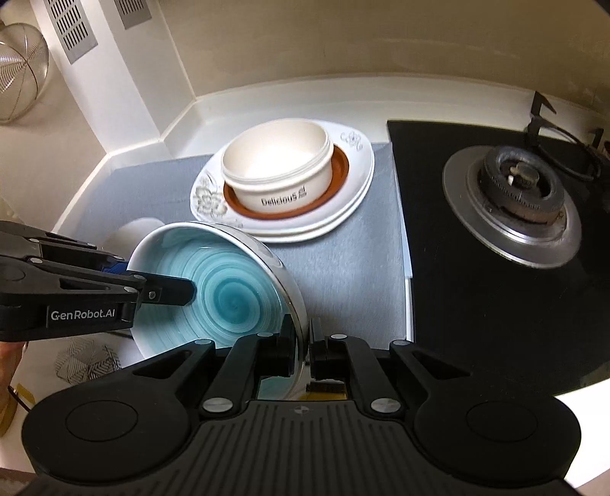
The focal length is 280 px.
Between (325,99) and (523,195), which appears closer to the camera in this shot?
(523,195)

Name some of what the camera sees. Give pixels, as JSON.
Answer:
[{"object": "wire strainer", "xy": [19, 84]}]

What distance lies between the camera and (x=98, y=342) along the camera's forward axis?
0.241 metres

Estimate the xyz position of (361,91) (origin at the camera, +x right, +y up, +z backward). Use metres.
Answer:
(0.106, 0.290, -0.444)

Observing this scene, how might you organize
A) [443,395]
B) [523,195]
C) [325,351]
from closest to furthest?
[443,395], [325,351], [523,195]

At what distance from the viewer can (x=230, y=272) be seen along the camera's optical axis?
16.0 centimetres

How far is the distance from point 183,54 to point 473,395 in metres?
0.608

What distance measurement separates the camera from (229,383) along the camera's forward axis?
0.065 meters

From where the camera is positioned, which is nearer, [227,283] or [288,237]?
[227,283]

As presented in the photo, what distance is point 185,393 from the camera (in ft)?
0.204

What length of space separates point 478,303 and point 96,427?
0.883ft

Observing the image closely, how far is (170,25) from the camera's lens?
35.5 cm

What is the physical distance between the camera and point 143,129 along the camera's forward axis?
402 mm

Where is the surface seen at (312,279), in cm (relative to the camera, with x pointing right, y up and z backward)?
(1.0, -2.2, -26.0)

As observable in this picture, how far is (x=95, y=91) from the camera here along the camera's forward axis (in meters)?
0.327

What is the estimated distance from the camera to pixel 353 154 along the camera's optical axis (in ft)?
1.065

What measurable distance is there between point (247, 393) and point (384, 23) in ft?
1.686

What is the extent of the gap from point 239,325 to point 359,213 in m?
0.182
